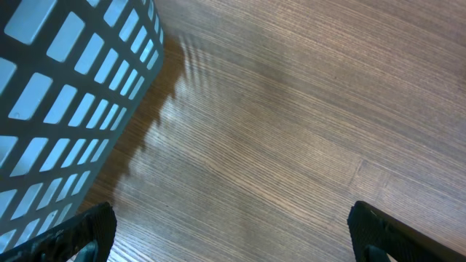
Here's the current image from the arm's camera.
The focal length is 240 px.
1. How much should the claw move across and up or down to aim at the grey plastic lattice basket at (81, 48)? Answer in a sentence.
The offset is 3.5 in left and 2.2 in up.
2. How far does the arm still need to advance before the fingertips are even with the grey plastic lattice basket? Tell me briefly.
3.0 in or so.
